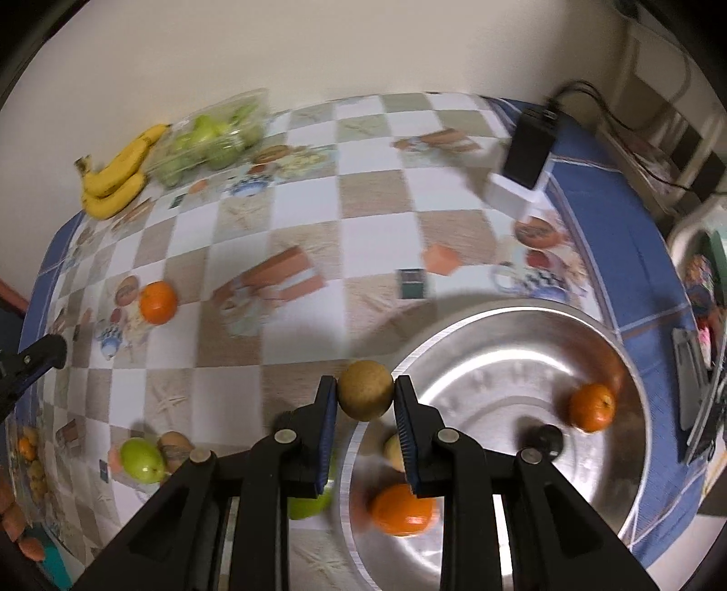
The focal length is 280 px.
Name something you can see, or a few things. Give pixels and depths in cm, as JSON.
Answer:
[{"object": "metal bowl", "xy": [500, 318], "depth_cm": 16.1}, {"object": "round brownish fruit", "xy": [366, 390], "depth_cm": 11.0}]

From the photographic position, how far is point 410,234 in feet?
0.736

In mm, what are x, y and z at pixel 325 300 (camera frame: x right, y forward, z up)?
(-28, 210, 9)

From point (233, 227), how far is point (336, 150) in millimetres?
143

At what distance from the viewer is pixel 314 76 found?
0.957ft

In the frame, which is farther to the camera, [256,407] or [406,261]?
[406,261]

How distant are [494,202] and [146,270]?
0.376m

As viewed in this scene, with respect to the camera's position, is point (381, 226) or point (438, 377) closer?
point (438, 377)

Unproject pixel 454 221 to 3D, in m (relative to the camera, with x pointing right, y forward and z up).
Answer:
(0.081, 0.226, 0.080)

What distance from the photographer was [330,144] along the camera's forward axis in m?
0.283

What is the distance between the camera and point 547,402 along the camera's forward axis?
0.162m

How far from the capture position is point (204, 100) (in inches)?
11.36

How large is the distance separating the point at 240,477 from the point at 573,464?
218 mm

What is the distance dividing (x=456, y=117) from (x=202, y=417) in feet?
1.426

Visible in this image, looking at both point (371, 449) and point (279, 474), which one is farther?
point (371, 449)

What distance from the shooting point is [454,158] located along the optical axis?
10.14 inches

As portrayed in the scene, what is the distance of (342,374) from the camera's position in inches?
4.70

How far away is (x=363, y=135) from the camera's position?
0.284 meters
